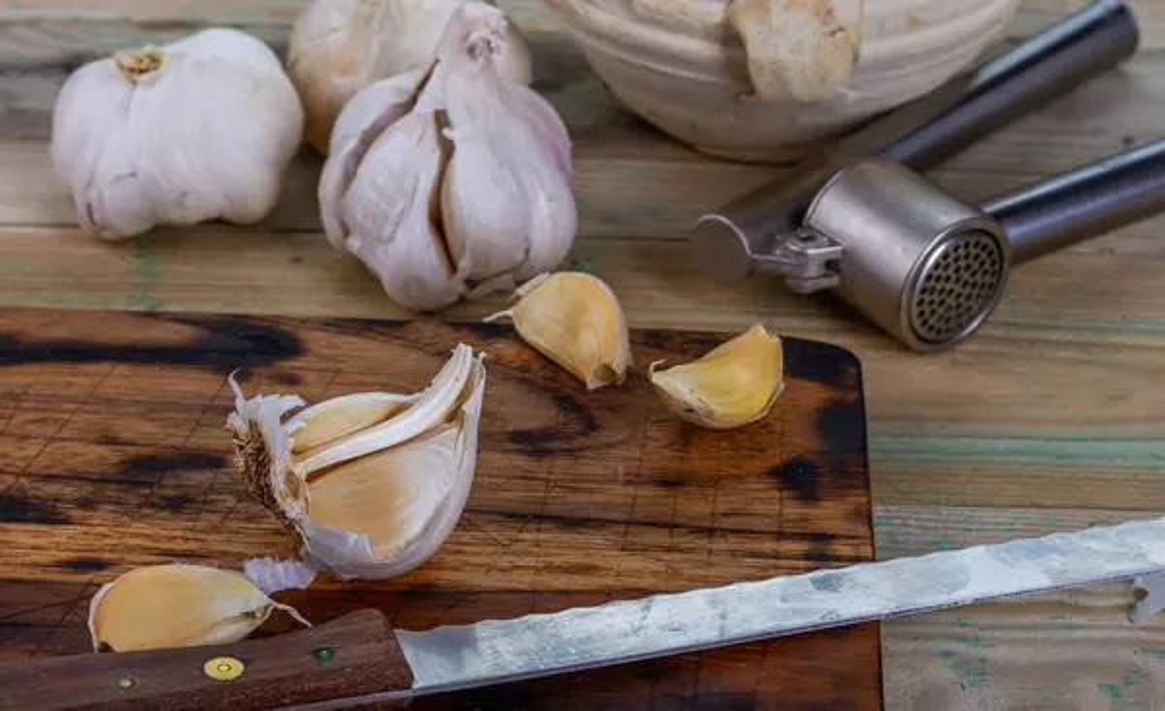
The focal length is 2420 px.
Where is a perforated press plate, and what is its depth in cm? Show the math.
Pixel: (956, 286)
Edge pixels: (923, 338), (991, 236)
Size in the image = sqrt((991 - 923)**2 + (338 - 236)**2) = 123 px
Physical size ~ 2.8 cm
Distance from the camera = focal length * physical size / size in the image = 2420 * 2.8 / 123 = 55.1 cm
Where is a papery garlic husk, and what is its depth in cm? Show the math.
Pixel: (366, 469)
Edge pixels: (251, 490), (476, 447)
Size in the image = sqrt((476 - 251)**2 + (490 - 447)**2) = 229 px
Physical size ~ 4.4 cm
Distance from the camera = focal length * physical size / size in the image = 2420 * 4.4 / 229 = 46.5 cm
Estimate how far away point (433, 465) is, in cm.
46.6
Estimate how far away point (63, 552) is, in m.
0.472
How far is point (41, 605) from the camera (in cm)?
46.1
